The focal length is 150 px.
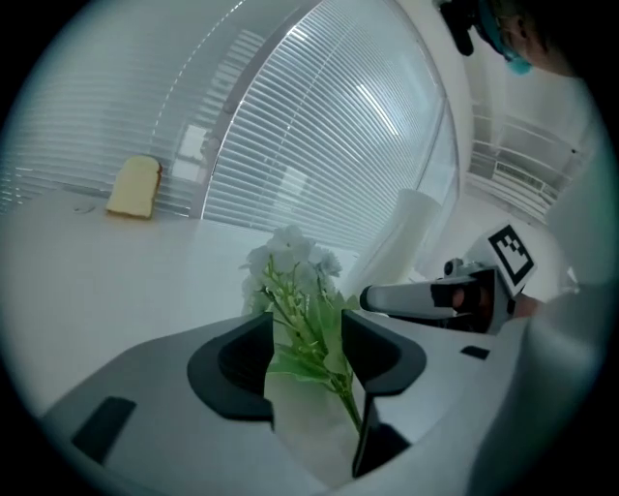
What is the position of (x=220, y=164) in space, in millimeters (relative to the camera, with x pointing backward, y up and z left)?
(-311, 210, 229)

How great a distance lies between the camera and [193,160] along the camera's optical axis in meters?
0.269

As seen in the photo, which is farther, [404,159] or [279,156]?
[404,159]

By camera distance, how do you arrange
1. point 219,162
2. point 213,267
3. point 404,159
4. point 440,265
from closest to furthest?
point 213,267 < point 219,162 < point 404,159 < point 440,265

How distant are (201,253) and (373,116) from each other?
0.752 metres

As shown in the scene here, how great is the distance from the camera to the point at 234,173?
343mm

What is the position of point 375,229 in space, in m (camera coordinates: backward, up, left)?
(-0.802, 0.099, -0.387)

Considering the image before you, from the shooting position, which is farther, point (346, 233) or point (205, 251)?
point (346, 233)

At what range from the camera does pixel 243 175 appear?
358 mm

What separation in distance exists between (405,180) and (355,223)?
46.4 centimetres

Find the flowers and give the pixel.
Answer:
(290,281)

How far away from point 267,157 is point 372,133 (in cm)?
45.8

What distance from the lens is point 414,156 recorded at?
686 mm

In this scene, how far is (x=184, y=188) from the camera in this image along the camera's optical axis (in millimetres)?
285

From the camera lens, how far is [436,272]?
2.076 meters

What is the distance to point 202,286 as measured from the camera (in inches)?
8.12

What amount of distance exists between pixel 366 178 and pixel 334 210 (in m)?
0.212

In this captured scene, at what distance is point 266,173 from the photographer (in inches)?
15.29
